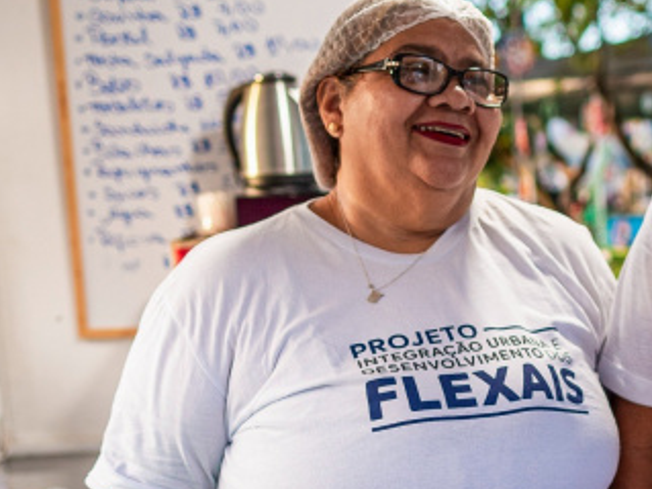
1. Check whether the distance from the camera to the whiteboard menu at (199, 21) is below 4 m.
Yes.
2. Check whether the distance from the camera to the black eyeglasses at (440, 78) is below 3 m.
Yes.
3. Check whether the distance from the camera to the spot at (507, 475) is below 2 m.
Yes.
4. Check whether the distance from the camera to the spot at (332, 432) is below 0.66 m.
No.
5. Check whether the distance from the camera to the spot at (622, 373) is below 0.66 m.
No.
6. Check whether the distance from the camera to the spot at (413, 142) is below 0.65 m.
No.
